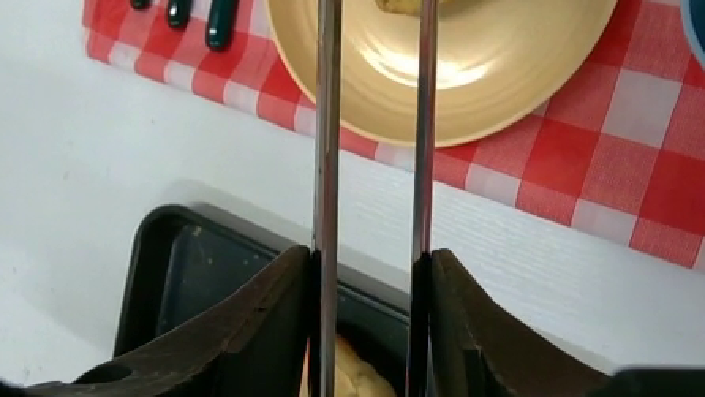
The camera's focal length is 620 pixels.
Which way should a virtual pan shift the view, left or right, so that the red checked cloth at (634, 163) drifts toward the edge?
left
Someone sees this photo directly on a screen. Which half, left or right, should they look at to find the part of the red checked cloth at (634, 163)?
right
